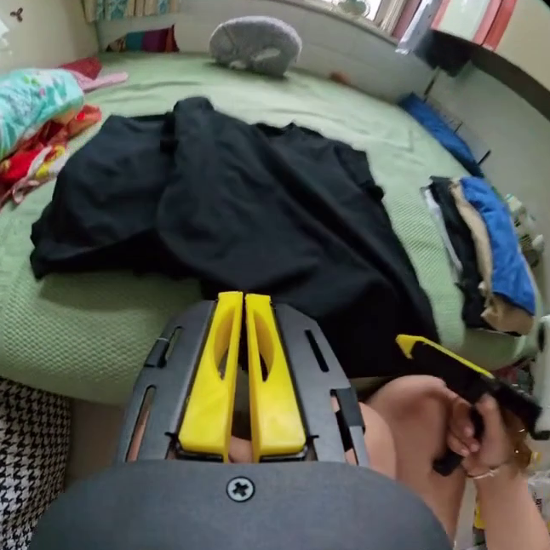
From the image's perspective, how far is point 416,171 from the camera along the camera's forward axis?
2.658ft

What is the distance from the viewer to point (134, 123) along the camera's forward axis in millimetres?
450

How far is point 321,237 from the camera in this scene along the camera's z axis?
0.459 metres

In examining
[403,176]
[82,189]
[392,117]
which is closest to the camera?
[82,189]

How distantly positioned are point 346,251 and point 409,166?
0.644 m

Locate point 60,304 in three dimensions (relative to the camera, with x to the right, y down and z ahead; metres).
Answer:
(-0.329, 0.034, 0.268)

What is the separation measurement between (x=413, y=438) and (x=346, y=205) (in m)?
0.478

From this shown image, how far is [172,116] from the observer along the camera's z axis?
462 millimetres

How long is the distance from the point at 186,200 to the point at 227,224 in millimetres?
78

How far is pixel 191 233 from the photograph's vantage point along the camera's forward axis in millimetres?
325

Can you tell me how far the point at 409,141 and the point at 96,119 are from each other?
133.8cm

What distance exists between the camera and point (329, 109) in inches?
38.30

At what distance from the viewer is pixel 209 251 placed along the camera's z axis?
32.9 cm

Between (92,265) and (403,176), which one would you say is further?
(403,176)

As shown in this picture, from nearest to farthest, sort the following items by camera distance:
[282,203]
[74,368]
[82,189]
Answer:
1. [74,368]
2. [82,189]
3. [282,203]

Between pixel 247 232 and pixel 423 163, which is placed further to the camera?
pixel 423 163

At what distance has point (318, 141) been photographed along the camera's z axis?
2.141 ft

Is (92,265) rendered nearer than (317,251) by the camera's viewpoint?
Yes

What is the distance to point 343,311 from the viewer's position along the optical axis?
385 millimetres

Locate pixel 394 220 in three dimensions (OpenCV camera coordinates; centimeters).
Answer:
(30.5, -14.4, 56.9)

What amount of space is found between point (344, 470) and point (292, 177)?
532 millimetres

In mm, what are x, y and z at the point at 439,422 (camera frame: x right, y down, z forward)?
(258, 208, 268)

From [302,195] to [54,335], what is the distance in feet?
1.720
